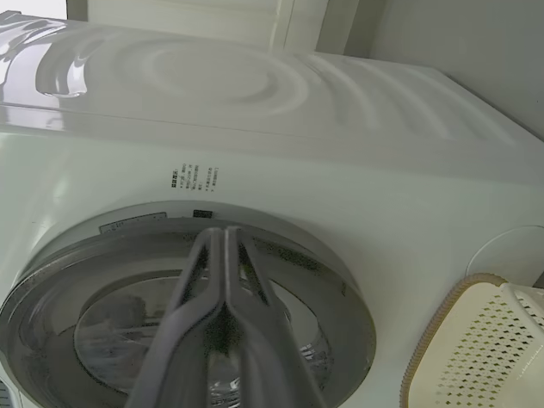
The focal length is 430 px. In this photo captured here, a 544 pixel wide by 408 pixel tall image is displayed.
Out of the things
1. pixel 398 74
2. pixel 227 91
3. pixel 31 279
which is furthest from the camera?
pixel 398 74

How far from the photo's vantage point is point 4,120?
372 millimetres

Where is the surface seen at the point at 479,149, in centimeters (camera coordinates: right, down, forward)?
(23.6, -6.4, 51.7)

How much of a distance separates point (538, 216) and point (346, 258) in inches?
8.22

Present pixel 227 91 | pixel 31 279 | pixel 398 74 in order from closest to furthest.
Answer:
pixel 31 279 → pixel 227 91 → pixel 398 74

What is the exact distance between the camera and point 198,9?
110.5cm

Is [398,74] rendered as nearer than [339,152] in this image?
No

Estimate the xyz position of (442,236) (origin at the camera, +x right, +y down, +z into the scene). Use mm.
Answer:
(186, 34, 499)

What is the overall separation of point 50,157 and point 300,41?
0.984 metres

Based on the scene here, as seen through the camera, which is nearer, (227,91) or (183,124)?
(183,124)

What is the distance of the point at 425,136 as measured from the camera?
1.709 ft

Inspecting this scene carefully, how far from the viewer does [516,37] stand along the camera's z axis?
662 millimetres

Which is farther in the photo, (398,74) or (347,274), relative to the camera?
(398,74)

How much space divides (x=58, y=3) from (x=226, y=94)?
0.804 meters

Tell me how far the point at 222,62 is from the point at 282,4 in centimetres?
60.0

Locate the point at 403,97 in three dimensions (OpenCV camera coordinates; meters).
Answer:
(0.187, -0.155, 0.632)

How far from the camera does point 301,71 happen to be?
0.652m

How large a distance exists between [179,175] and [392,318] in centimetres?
33.7

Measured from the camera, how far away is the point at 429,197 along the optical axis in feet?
1.528

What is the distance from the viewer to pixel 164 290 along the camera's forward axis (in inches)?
18.83

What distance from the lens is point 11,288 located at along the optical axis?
0.473m

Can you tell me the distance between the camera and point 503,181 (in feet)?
1.531

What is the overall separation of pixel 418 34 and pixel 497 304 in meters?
0.602
